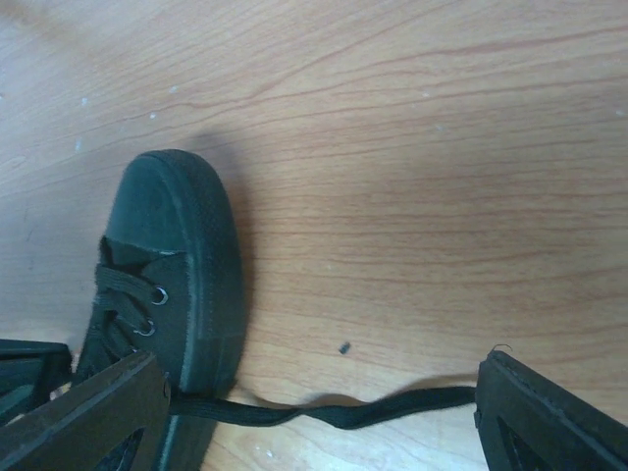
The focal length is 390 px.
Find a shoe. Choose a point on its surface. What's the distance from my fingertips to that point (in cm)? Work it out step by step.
Where the fingertips would meet: pixel (318, 371), depth ~ 9.5 cm
Shoe: pixel (169, 299), depth ~ 17.7 cm
Ahead = object depth - fingertip depth = 17.7 - 9.5 = 8.2 cm
Right of the fingertips ~ -6.8 cm
Down from the fingertips ~ -0.4 cm
Total distance = sqrt(ahead**2 + right**2 + down**2) = sqrt(8.2**2 + (-6.8)**2 + (-0.4)**2) = 10.7 cm
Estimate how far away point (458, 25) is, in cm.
15.9
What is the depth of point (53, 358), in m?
0.194
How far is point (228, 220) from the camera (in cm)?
18.6
